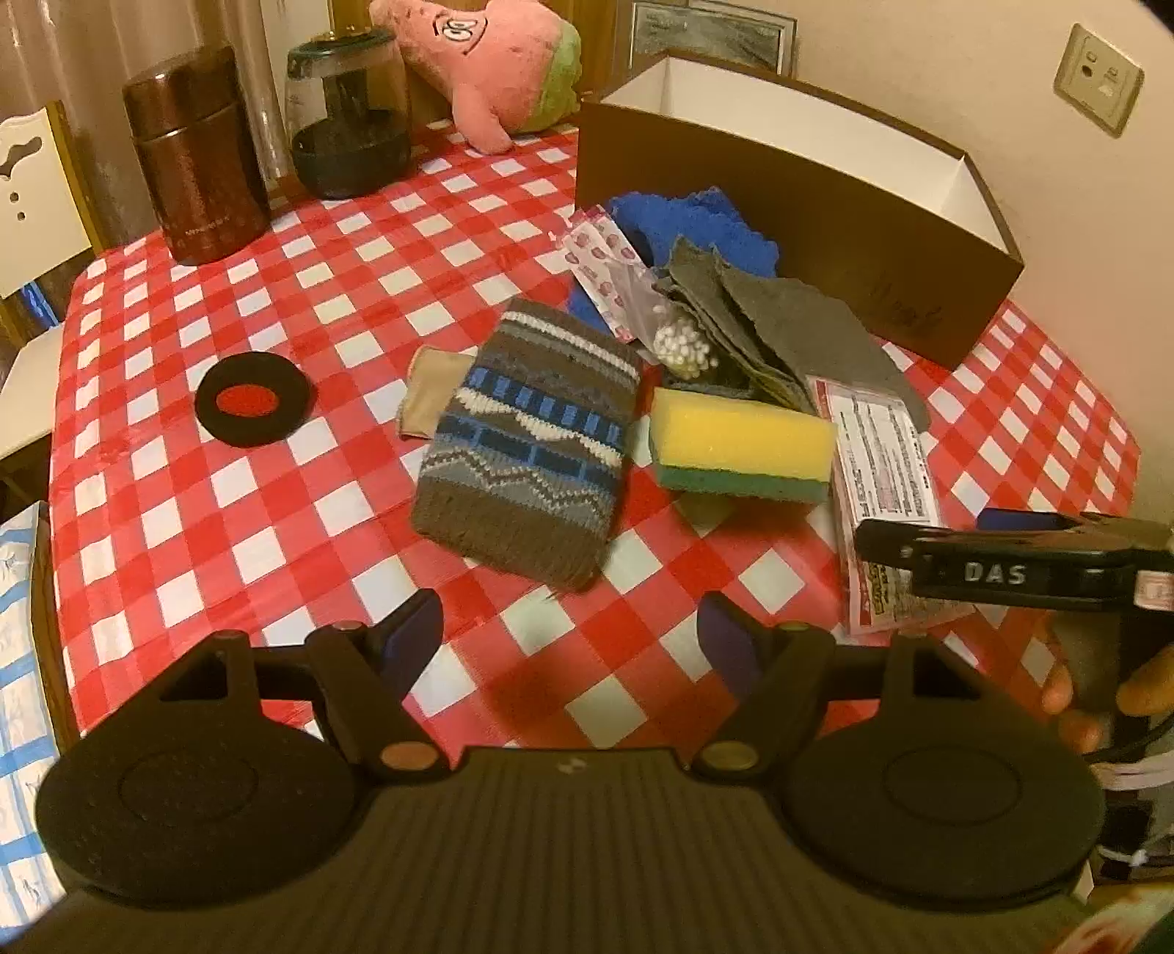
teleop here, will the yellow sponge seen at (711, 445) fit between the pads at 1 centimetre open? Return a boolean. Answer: False
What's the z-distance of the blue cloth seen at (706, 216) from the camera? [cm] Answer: I'd estimate 31.0 centimetres.
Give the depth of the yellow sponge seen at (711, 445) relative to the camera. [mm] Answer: Close to 204 millimetres.
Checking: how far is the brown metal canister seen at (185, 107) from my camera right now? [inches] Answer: Its depth is about 11.0 inches.
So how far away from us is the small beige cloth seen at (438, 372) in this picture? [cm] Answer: I'd say 28.4 centimetres.
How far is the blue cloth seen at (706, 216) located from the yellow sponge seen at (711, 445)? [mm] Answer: They're about 185 millimetres apart.
